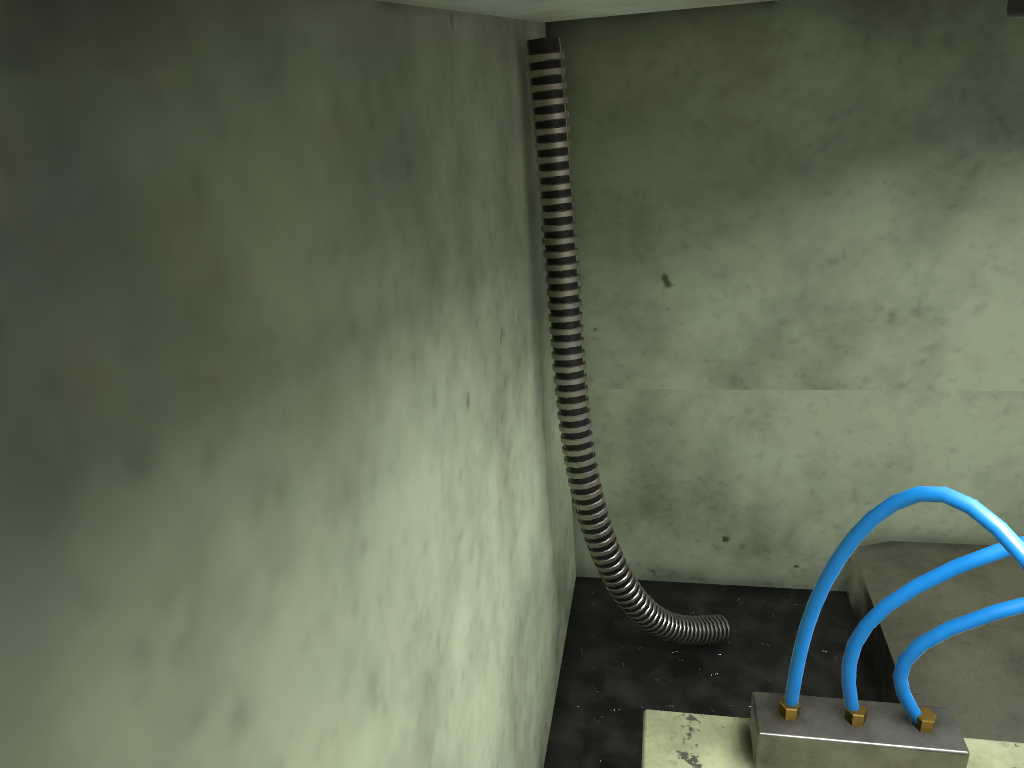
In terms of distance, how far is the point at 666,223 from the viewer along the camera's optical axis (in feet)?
3.17

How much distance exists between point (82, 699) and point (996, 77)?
1.00m

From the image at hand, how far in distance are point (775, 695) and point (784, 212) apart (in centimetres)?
56.3

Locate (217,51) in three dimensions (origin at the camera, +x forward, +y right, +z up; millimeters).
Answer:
(244, -96, 108)

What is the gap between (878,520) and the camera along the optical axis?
1.876ft

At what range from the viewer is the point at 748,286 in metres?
0.98

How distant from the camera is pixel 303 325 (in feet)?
0.99

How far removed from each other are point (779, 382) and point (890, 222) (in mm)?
243

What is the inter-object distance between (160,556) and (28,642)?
47 mm

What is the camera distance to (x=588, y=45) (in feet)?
2.94

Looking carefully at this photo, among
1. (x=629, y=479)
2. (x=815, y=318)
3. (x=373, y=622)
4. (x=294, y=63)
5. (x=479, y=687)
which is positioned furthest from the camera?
(x=629, y=479)

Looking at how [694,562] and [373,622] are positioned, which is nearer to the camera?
[373,622]

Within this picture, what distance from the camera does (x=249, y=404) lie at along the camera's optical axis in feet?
0.86

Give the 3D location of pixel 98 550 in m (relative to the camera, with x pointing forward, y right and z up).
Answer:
(0.194, -0.106, -0.043)

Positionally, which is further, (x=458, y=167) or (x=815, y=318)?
(x=815, y=318)

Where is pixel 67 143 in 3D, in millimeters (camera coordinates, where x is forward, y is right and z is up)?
(183, -108, 59)

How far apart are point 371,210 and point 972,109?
2.600 ft

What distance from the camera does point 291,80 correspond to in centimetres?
29.2

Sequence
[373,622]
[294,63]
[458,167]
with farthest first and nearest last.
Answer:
[458,167] → [373,622] → [294,63]

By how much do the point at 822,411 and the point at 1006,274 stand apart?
27.1 cm

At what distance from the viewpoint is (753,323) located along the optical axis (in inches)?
39.28

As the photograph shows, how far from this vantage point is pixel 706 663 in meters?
1.03

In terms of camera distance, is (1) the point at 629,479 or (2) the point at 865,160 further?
(1) the point at 629,479
